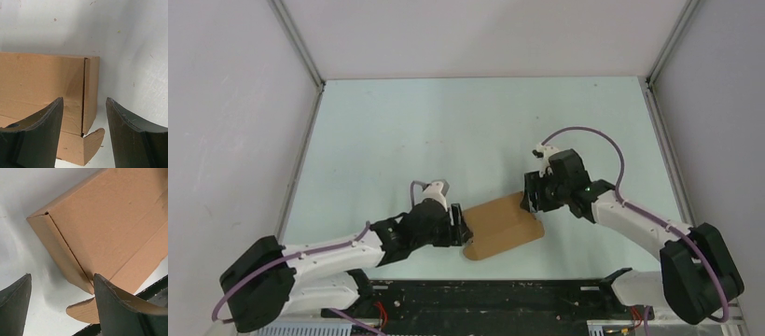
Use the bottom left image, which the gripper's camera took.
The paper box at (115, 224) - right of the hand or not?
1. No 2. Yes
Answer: 2
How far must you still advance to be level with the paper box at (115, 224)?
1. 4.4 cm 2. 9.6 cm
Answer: 1
